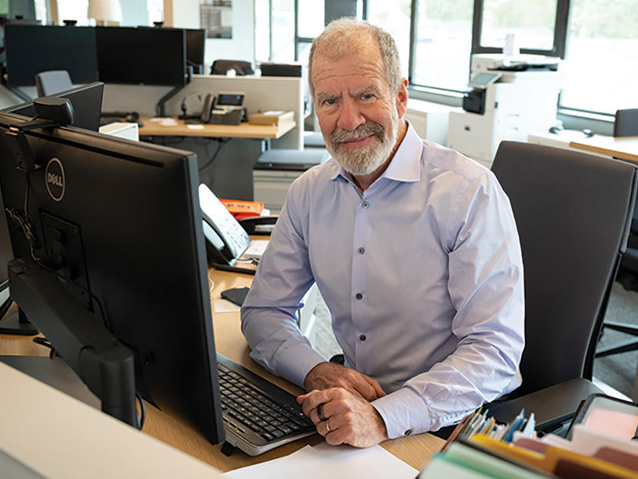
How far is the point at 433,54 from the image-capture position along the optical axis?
715 cm

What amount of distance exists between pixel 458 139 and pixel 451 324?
4.25 metres

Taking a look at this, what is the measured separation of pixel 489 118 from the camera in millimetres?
4968

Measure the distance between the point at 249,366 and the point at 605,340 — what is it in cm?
237

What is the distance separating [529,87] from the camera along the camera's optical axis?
16.0 feet

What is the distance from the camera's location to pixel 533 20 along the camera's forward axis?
222 inches

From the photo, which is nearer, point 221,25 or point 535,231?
point 535,231

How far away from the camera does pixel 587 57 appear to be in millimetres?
5139

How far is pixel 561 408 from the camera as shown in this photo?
1316 mm

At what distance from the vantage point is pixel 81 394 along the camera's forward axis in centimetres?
100

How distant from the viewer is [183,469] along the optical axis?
459 millimetres

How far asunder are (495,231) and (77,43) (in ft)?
12.3

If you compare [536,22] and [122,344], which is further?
[536,22]

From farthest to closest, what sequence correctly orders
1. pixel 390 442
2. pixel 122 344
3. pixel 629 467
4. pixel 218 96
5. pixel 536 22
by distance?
pixel 536 22, pixel 218 96, pixel 390 442, pixel 122 344, pixel 629 467

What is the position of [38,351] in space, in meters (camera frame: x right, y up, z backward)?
(-0.58, -0.23, -1.38)

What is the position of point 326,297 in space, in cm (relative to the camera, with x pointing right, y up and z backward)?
(2, -13, -151)

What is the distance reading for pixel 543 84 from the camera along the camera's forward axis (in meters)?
4.90

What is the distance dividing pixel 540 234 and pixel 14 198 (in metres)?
1.07

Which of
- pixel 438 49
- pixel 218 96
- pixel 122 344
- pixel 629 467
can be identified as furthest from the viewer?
pixel 438 49

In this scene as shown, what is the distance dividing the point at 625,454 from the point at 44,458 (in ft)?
1.27

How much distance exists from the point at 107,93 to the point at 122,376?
4.23 metres

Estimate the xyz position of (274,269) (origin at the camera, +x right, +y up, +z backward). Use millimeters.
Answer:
(-99, -66, -1502)

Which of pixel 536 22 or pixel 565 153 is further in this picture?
pixel 536 22
